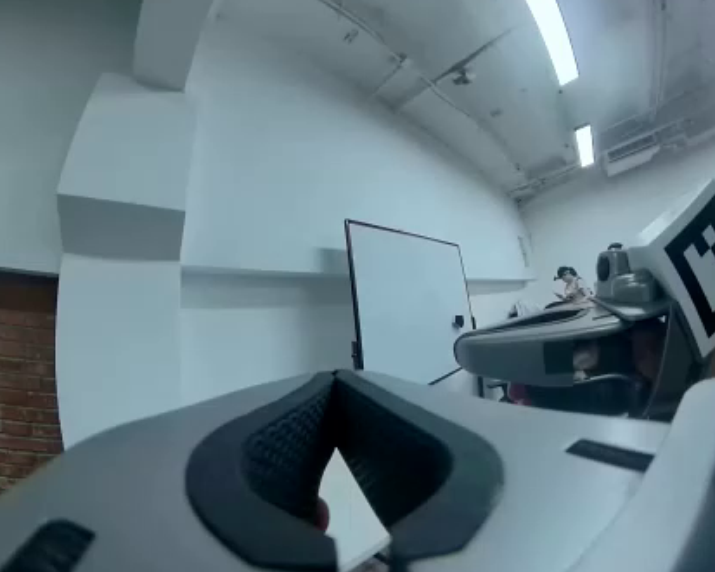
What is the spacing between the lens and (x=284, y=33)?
1279 mm

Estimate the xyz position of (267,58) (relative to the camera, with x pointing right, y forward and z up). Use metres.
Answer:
(-0.559, 1.249, 1.472)

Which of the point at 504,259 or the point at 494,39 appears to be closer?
the point at 494,39

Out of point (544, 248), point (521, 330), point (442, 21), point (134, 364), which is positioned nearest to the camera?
point (521, 330)

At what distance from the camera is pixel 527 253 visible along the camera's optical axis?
15.005 ft

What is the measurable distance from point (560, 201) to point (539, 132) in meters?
1.917

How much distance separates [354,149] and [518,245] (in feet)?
12.554

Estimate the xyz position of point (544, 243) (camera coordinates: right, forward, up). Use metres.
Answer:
(3.724, 4.644, 0.738)

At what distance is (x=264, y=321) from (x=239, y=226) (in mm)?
459

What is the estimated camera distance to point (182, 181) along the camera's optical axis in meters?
0.702

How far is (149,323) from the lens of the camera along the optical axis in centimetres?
71.0

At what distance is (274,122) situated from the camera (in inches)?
47.88

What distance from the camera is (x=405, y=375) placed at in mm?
1342

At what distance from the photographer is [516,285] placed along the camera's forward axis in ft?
13.485

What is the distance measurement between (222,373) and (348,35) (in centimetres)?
226.9

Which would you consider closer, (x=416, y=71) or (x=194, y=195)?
(x=194, y=195)

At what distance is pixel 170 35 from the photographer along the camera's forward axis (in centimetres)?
48.3

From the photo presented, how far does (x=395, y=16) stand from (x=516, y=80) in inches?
63.39

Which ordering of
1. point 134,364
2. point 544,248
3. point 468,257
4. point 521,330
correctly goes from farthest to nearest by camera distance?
point 544,248 → point 468,257 → point 134,364 → point 521,330

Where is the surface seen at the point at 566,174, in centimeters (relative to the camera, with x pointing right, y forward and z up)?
(386.5, 386.2, 187.6)

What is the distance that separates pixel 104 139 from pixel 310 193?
37.98 inches

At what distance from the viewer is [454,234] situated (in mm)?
2422

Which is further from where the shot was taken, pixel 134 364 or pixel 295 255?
pixel 295 255
